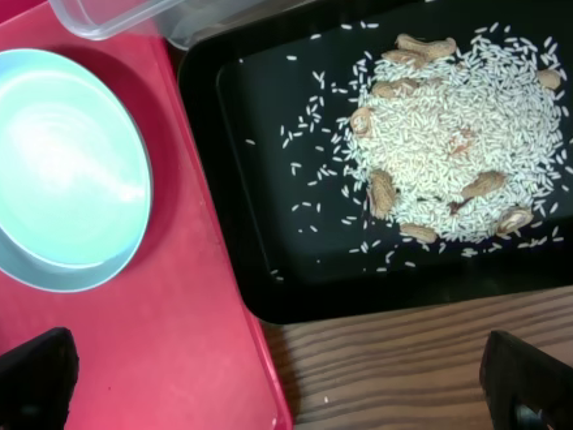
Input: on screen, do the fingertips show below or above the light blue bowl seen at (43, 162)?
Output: below
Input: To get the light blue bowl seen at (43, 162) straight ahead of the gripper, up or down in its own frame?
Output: down
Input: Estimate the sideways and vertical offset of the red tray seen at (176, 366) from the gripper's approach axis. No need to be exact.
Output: left: 87 mm, then down: 207 mm
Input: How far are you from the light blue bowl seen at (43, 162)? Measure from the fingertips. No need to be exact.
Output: 307 mm
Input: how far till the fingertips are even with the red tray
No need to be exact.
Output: 189 mm
